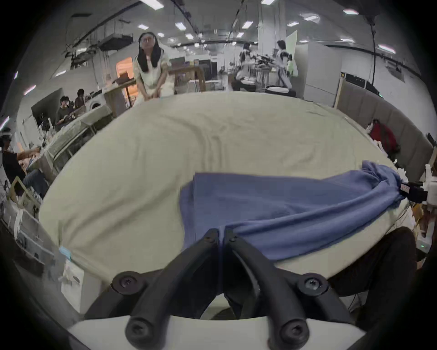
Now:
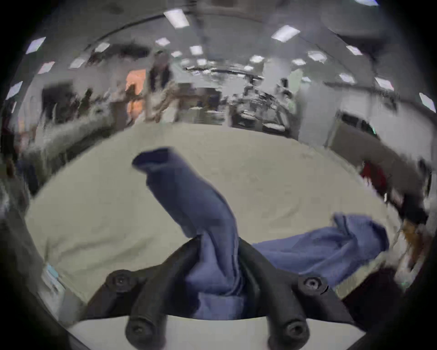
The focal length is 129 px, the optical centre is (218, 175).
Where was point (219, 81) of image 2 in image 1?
[212, 52]
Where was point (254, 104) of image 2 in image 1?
[253, 69]
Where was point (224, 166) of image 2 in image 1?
[232, 122]
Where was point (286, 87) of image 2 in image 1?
[284, 49]
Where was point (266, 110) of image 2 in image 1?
[267, 74]
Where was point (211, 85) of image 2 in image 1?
[205, 57]
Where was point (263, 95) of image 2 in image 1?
[261, 59]
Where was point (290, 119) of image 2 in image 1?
[293, 81]
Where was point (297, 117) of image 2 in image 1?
[299, 79]
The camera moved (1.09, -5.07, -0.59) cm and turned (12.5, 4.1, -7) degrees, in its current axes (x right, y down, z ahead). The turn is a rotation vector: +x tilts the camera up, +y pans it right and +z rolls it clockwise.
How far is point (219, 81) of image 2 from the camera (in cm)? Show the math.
In image 1: (212, 52)
Lens distortion: too large to triangulate
Depth ≈ 619.2 cm
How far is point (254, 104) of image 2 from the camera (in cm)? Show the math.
In image 1: (253, 69)
Lens distortion: too large to triangulate
Depth ≈ 343.0 cm
